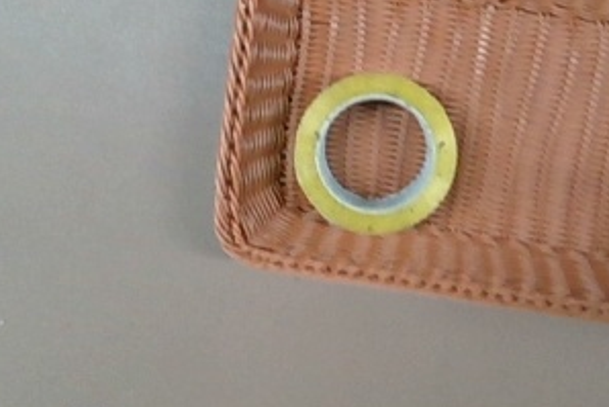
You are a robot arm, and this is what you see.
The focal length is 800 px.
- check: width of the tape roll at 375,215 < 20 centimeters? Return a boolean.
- true
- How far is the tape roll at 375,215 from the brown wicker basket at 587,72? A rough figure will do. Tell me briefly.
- approx 19 centimeters
